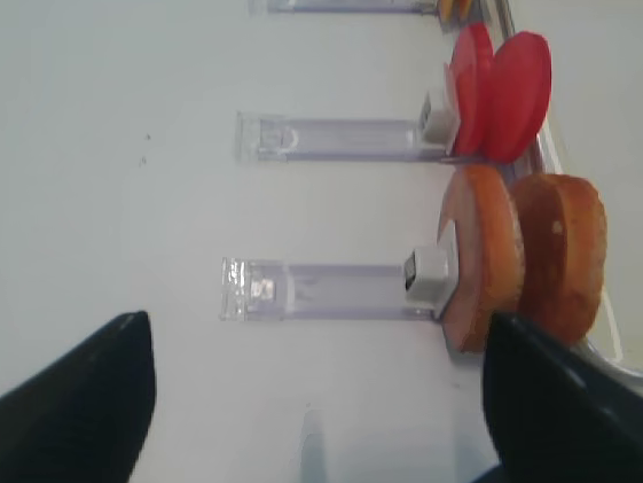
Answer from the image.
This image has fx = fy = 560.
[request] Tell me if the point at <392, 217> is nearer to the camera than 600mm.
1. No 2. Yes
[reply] 2
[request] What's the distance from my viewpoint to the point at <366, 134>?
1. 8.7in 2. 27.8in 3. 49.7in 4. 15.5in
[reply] 4
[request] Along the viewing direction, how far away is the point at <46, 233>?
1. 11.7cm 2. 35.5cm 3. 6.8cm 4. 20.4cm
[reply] 2
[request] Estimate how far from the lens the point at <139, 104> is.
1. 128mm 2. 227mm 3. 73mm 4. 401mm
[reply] 4
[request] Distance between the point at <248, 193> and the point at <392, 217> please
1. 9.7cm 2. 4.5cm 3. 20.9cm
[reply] 1
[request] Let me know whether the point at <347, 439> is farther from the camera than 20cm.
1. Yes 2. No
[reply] 1
